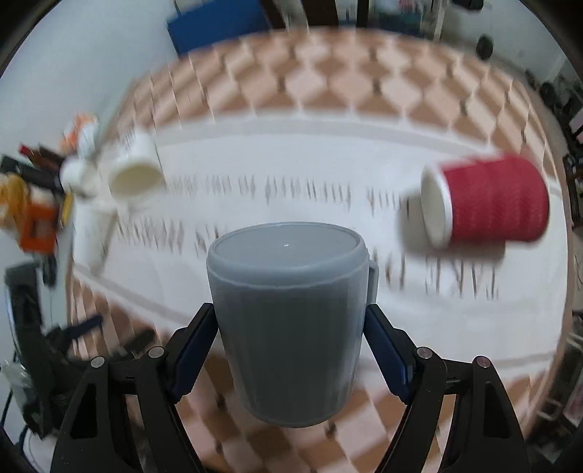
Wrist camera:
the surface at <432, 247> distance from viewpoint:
16.8 cm.
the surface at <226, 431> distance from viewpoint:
17.9 cm.
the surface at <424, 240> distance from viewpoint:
17.0 cm.
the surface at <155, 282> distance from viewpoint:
22.2 cm.
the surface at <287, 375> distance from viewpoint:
8.9 cm.
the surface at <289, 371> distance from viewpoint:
8.9 cm.
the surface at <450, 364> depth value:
6.2 cm.
